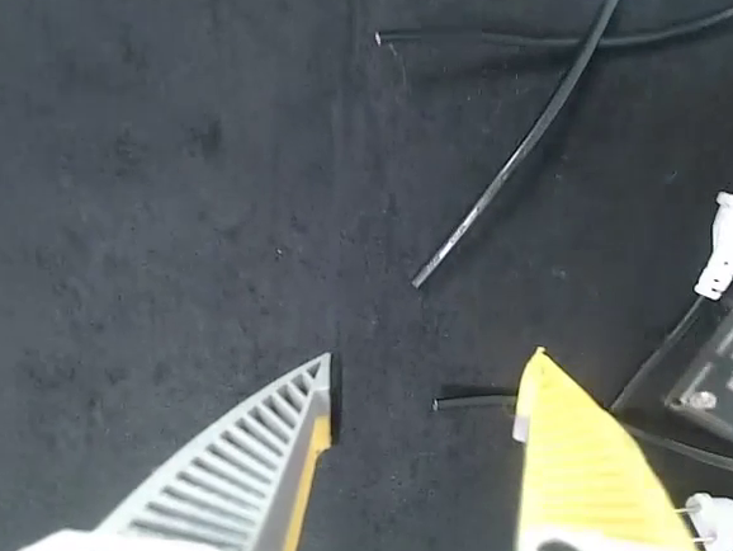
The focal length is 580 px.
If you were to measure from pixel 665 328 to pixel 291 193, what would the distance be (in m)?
0.156

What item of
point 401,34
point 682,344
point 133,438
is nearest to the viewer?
point 401,34

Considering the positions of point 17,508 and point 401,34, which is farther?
point 17,508

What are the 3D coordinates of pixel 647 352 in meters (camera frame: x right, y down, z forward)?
(0.112, 0.031, 0.231)

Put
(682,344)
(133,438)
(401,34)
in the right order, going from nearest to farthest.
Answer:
(401,34) → (682,344) → (133,438)

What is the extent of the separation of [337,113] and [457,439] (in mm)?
142

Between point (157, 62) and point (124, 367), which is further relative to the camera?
point (124, 367)

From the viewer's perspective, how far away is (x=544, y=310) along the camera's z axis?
0.228 m

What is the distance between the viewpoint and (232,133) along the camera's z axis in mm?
217

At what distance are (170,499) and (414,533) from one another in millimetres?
200

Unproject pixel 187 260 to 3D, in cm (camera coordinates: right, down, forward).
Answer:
(-7.2, -0.6, 23.1)

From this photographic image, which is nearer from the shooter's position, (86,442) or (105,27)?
(105,27)

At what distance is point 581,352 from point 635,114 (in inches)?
3.63

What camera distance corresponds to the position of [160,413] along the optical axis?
251mm

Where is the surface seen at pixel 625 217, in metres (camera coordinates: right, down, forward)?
(0.097, -0.022, 0.217)

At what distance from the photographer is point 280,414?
0.107 metres

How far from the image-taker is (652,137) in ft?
0.688

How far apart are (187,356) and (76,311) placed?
0.049 metres

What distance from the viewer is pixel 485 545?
0.850 ft

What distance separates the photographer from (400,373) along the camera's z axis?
23.9cm

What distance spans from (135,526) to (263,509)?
17 millimetres

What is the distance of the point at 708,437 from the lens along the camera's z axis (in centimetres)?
23.9

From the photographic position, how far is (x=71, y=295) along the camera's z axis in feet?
0.782
